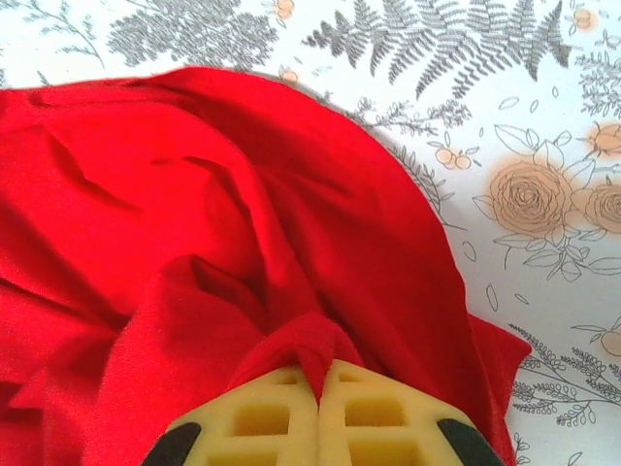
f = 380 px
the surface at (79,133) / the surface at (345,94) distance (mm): 157
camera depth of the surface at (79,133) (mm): 217
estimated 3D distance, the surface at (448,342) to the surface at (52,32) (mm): 328
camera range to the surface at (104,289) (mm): 199
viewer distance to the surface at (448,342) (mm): 169
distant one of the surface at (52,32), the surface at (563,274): surface at (52,32)
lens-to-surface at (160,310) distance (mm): 155
